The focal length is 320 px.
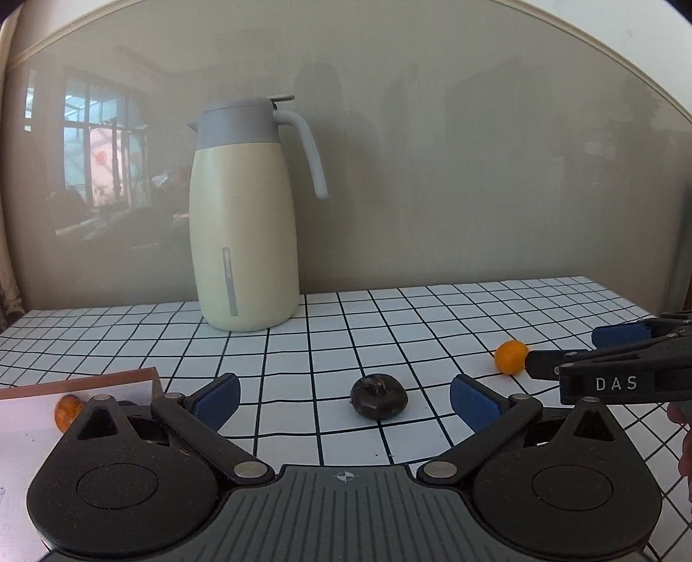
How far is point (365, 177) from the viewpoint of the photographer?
456mm

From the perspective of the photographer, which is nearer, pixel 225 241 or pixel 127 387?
pixel 127 387

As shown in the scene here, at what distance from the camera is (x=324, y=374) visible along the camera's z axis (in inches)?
11.65

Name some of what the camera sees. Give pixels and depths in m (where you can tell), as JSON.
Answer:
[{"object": "brown-rimmed white tray", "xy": [88, 383], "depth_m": 0.194}, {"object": "orange fruit", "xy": [67, 410]}, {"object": "dark wrinkled fruit", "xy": [379, 397], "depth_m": 0.233}, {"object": "tall cream jug", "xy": [246, 216], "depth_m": 0.324}]

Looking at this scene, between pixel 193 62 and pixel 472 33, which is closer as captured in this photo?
pixel 193 62

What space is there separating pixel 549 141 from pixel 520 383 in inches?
18.61

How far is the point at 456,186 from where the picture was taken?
1.564 ft

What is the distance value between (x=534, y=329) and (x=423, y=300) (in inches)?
6.40

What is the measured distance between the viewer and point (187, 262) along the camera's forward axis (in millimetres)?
463

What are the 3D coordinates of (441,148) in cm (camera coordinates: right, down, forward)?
(14.9, -23.5, 45.3)

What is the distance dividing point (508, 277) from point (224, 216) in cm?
49.1

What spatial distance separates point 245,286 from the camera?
34.5 centimetres

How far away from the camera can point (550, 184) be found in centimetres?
49.4

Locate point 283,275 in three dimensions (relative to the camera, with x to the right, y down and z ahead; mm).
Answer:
(-73, -27, 371)

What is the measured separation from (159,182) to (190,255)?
12.8 centimetres

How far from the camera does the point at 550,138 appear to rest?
461mm

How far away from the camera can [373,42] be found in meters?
0.377

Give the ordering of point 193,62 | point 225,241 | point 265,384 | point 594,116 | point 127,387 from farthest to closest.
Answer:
point 594,116, point 193,62, point 225,241, point 265,384, point 127,387
